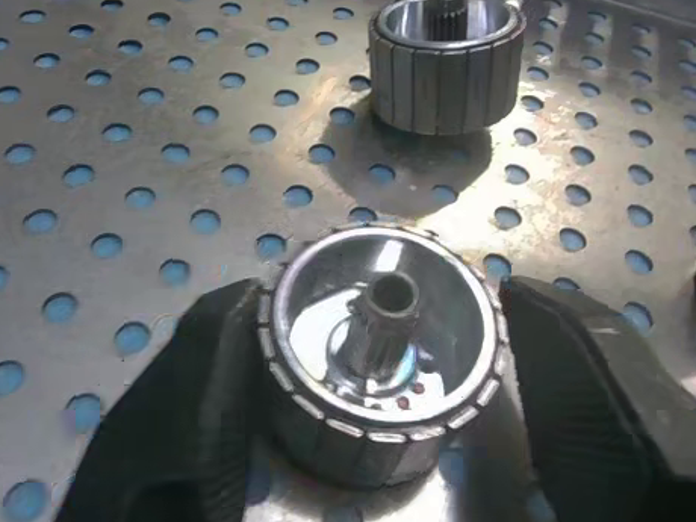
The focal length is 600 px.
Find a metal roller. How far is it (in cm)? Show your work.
Location: (444, 44)
Endpoints: (371, 61), (519, 61)
Size in the image = 519 - 371 = 148 px
Physical size ~ 3.5 cm
Distance = focal length * physical size / size in the image = 600 * 3.5 / 148 = 14.2 cm
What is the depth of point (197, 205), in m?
0.128
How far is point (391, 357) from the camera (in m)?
0.093
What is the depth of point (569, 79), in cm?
17.5
